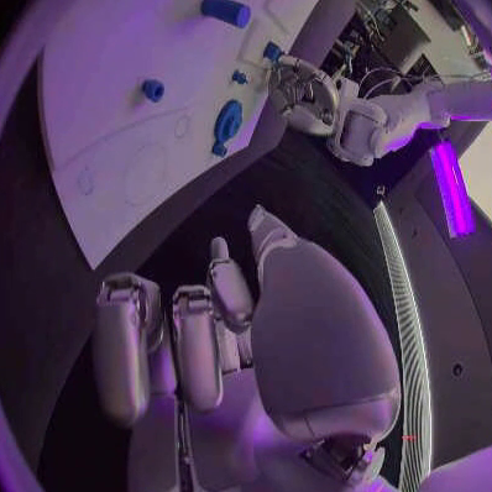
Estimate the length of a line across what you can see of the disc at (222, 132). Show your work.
True size ~ 8.0 cm
Edges: (213, 152), (238, 101)
Size in the image = sqrt((238 - 213)**2 + (152 - 101)**2) = 57 px
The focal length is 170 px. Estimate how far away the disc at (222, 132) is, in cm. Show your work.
Distance from the camera = focal length * true size / size in the image = 170 * 8.0 / 57 = 23.9 cm
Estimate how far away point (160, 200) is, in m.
0.199
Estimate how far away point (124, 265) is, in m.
0.188
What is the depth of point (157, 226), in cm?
23.5
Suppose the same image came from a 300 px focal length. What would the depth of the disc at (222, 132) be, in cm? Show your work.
Distance from the camera = focal length * true size / size in the image = 300 * 8.0 / 57 = 42.1 cm
